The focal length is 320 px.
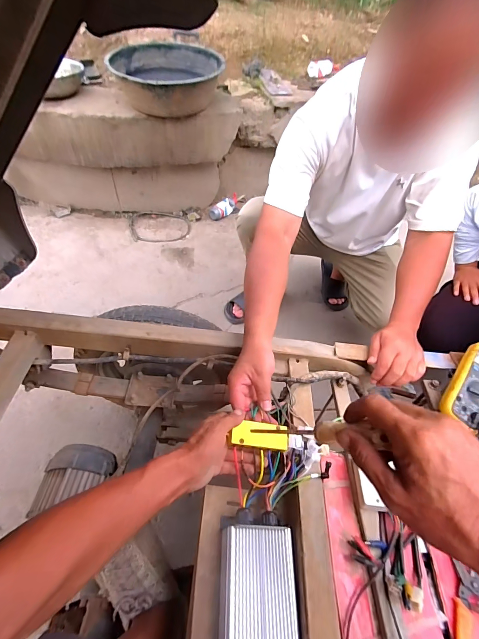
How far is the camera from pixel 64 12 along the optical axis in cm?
39.7

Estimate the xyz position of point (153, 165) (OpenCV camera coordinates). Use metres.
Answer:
(-0.391, -0.702, 1.465)

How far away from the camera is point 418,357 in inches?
24.74

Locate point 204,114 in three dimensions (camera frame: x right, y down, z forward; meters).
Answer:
(-0.144, -0.842, 1.316)

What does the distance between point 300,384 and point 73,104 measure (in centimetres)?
140.7

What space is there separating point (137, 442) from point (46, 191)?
1495 mm

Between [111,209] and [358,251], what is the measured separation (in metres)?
1.300

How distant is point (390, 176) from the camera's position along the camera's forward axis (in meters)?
0.765

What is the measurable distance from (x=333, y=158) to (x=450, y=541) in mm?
721

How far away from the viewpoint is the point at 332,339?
48.50 inches

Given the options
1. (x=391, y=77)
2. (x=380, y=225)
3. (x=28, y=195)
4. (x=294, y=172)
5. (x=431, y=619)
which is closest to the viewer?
(x=431, y=619)

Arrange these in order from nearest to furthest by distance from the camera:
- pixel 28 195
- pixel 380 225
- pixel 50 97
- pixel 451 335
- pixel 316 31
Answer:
pixel 380 225, pixel 451 335, pixel 50 97, pixel 28 195, pixel 316 31

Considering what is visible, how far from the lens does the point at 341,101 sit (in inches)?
26.54

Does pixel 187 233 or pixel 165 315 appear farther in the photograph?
pixel 187 233

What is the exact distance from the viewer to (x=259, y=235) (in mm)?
665

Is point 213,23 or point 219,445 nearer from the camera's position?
point 219,445

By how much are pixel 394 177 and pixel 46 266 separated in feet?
4.530

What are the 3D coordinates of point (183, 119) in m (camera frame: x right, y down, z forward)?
(-0.225, -0.807, 1.296)

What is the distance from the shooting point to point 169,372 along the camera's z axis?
2.599 ft

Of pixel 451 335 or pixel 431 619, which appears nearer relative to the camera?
pixel 431 619

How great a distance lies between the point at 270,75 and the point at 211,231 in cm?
79.6

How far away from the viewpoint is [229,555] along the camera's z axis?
431 millimetres

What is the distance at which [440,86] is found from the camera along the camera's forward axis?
567mm
